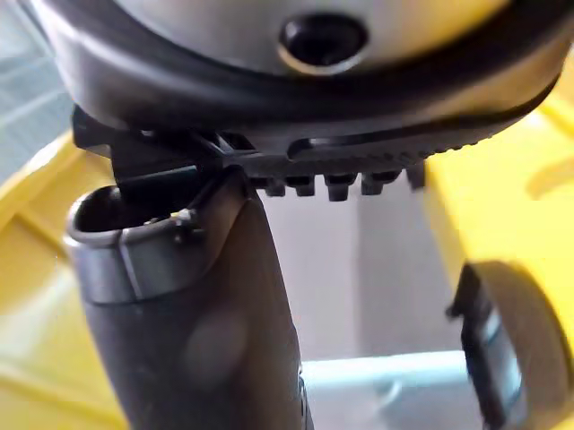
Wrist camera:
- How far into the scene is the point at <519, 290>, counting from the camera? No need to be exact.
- 0.21 metres.
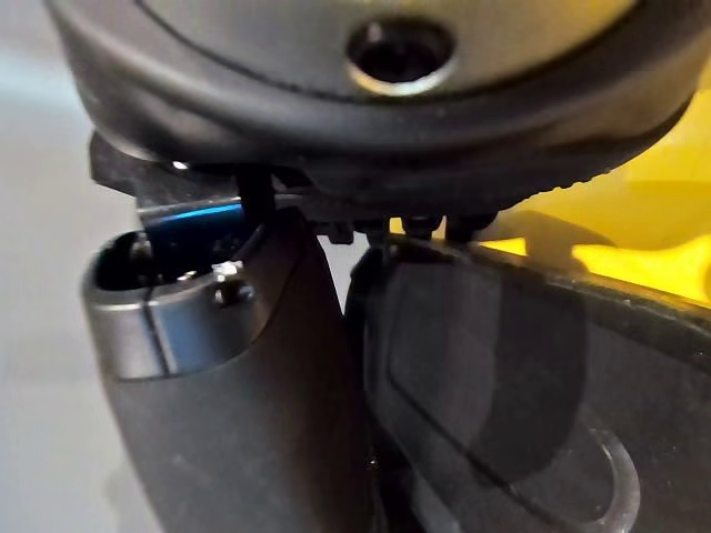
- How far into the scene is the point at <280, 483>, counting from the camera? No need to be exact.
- 0.06 metres.
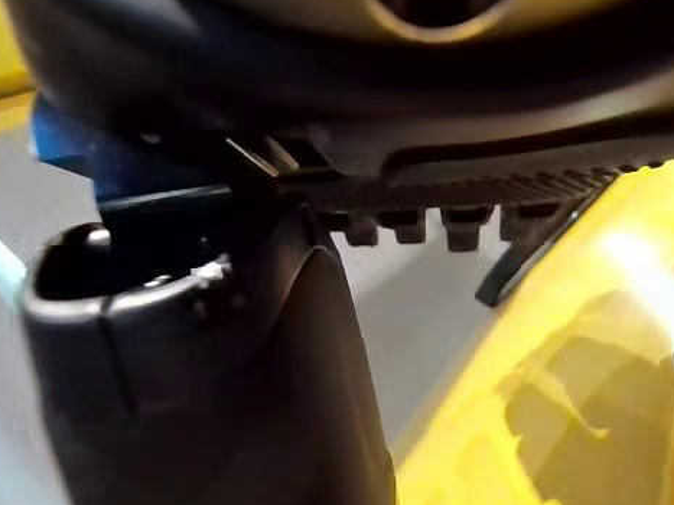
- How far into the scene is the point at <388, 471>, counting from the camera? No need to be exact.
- 0.08 metres.
